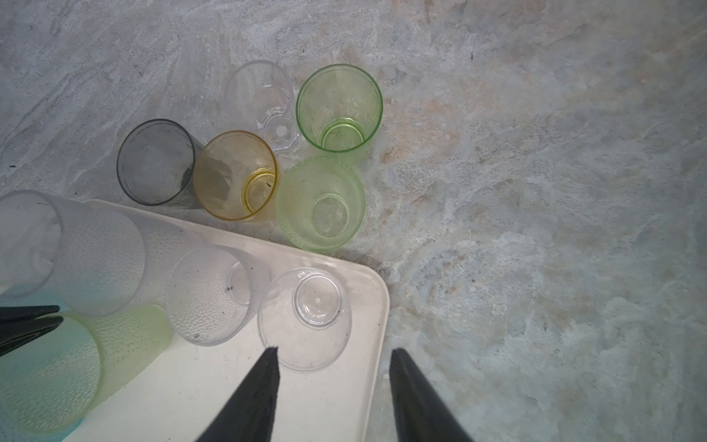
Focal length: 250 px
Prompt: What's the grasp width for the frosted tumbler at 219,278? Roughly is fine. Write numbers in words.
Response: Seventy-six millimetres

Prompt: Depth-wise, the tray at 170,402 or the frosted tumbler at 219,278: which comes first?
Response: The frosted tumbler

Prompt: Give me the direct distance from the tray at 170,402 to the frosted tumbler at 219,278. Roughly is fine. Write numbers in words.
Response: One hundred eighty-two millimetres

